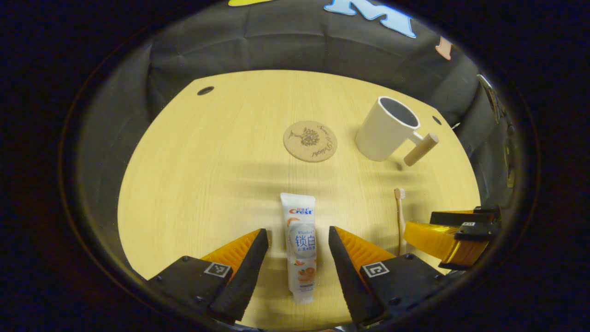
how much farther is the surface at <266, 123> compared to the surface at <277, 268>
I need it in cm.
10.4 cm.
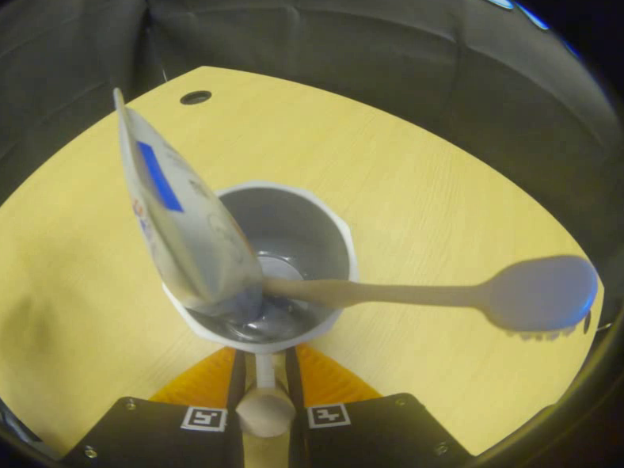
how much farther is the surface at <246, 78> compared to the surface at <78, 243>
I need it in cm.
19.9 cm.
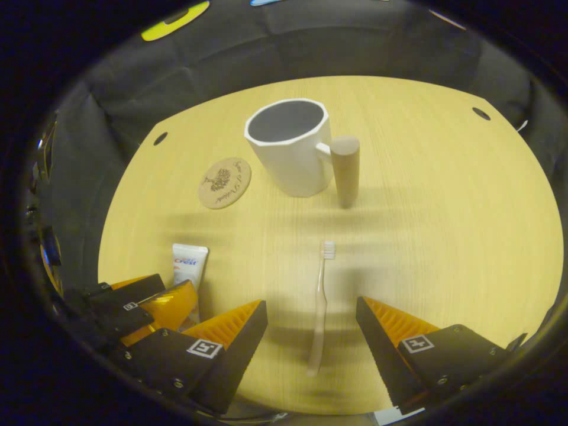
how much farther is the surface at <344, 89> compared to the surface at <252, 263>
I need it in cm.
11.8 cm.
